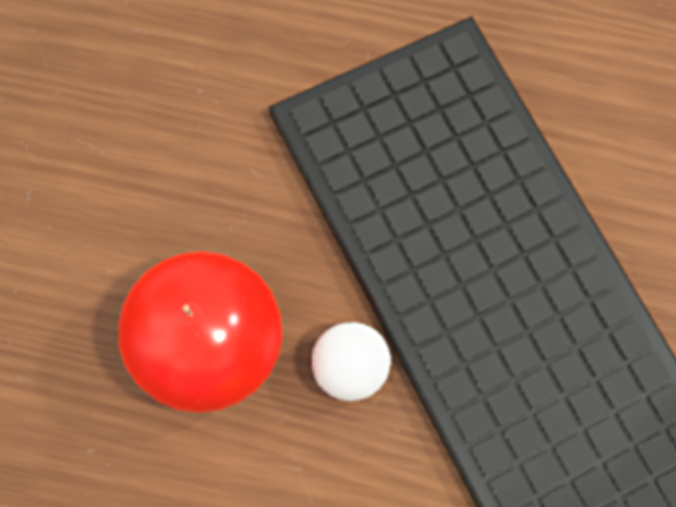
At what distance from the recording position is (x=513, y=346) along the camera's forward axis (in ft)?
1.698

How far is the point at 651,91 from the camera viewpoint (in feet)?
1.899

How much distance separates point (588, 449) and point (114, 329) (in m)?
0.256

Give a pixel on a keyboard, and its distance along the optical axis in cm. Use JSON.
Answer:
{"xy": [539, 366], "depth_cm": 51.7}

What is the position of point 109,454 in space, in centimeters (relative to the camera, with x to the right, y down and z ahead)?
(-11.7, 10.3, 52.2)

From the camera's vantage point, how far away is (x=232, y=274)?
1.588ft

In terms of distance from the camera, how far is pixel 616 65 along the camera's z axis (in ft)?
1.916

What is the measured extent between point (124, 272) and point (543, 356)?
0.229 metres

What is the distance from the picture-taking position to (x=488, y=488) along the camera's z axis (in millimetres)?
499

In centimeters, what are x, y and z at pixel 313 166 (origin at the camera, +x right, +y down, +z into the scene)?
(-1.3, -4.8, 55.3)

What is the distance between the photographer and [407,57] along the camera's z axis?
0.569 meters

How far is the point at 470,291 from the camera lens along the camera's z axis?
1.729ft

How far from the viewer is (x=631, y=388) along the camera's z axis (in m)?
0.510

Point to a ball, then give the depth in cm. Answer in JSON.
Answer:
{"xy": [350, 362], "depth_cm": 49.4}
